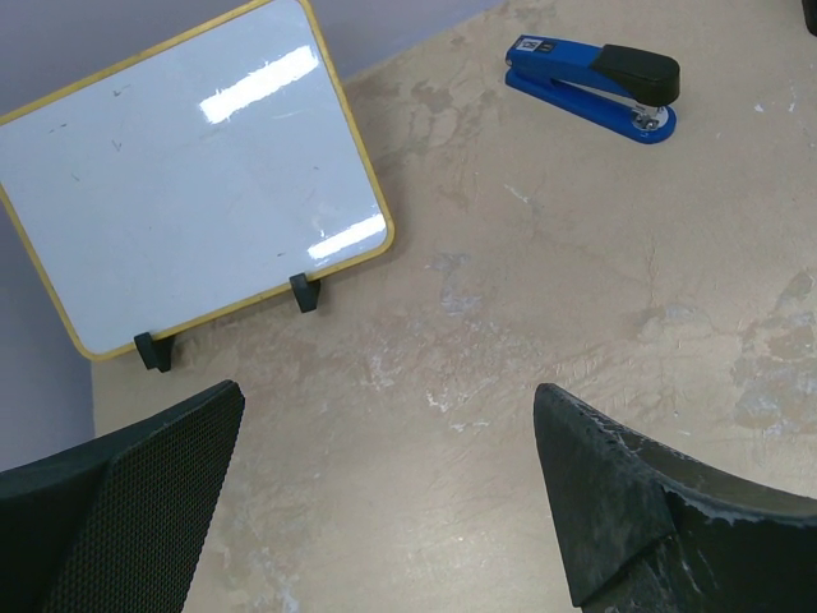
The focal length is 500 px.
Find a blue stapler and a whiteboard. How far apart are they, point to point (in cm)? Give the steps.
Blue stapler: pixel (557, 70), depth ~ 40.6 cm
Whiteboard: pixel (197, 175), depth ~ 39.8 cm
Offset across the image ~ 30.6 cm
Depth offset = 40.6 - 39.8 = 0.8 cm
Total distance = sqrt(offset across the image**2 + depth offset**2) = sqrt(30.6**2 + 0.8**2) = 30.6 cm
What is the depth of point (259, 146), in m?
0.392
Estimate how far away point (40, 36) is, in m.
0.399
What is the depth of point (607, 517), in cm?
9.3
